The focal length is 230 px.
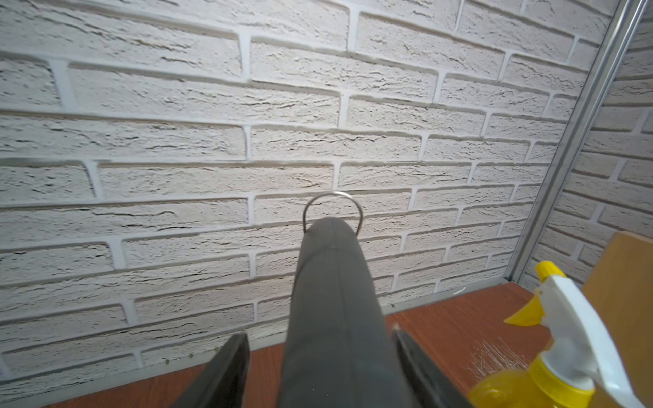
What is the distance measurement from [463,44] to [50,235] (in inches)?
24.54

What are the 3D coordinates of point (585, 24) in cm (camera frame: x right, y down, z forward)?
(50.6, -33.4, 44.0)

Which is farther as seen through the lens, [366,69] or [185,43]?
[366,69]

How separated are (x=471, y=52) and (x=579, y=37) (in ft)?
0.886

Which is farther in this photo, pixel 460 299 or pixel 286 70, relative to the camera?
pixel 460 299

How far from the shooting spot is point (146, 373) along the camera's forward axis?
36.8cm

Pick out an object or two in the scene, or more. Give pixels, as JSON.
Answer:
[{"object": "thin wire ring", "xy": [334, 208]}]

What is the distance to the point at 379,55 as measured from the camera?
1.078 feet

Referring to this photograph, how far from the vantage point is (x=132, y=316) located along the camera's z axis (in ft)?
1.121

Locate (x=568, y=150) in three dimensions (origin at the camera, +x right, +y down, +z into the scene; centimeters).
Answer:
(57.6, -13.1, 53.3)

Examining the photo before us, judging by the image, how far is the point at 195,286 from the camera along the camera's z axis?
360 mm

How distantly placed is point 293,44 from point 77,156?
0.276 metres

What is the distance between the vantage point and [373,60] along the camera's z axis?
12.91 inches

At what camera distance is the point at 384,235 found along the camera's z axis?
460mm

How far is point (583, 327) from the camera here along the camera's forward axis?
15.0 cm

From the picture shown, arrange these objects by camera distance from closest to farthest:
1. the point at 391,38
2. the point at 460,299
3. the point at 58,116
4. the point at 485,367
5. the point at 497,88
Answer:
the point at 58,116 < the point at 391,38 < the point at 485,367 < the point at 497,88 < the point at 460,299

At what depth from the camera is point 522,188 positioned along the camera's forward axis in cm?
55.9

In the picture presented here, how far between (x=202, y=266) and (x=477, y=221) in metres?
0.589
